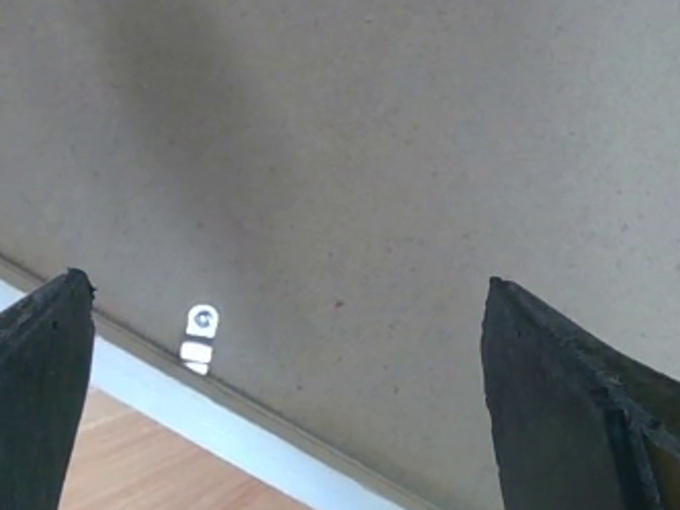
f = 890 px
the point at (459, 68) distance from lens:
9.2 inches
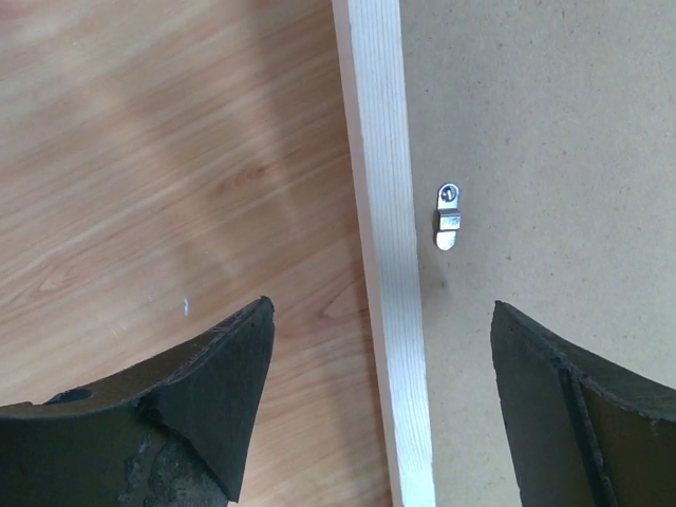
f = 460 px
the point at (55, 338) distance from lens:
7.4 inches
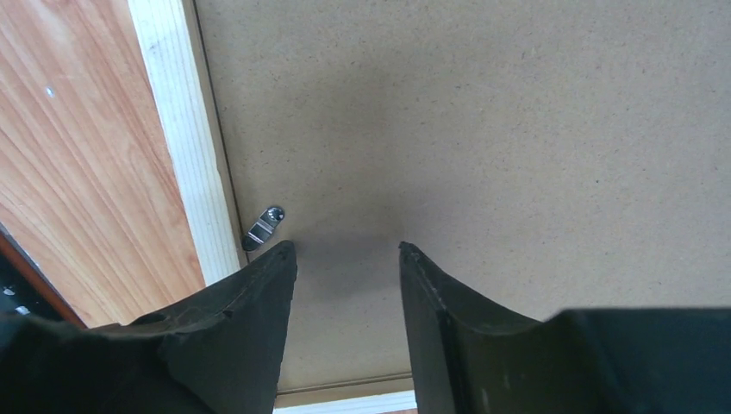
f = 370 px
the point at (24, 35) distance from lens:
4.5 inches
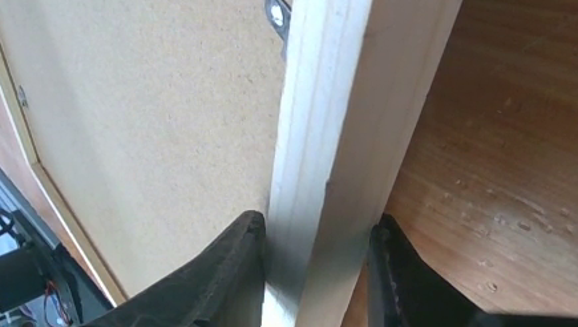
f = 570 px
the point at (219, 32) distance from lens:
7.5 inches
